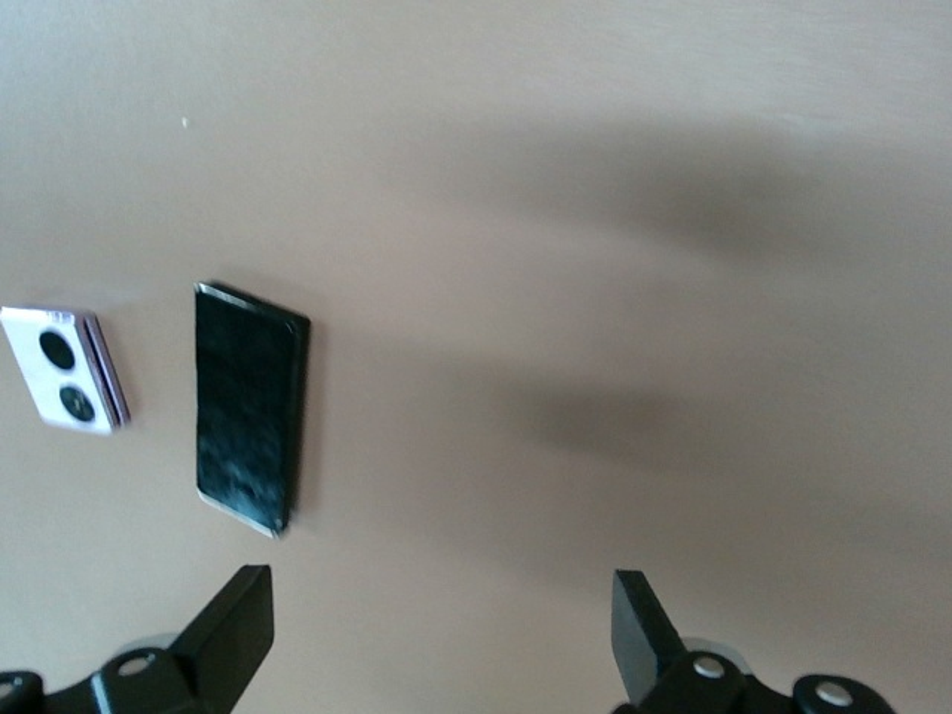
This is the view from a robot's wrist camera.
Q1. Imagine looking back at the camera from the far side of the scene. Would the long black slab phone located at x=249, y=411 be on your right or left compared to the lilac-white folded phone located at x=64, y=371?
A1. left

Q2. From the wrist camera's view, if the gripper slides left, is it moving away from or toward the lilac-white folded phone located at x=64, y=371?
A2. toward

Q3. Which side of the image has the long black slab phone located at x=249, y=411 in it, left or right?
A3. left

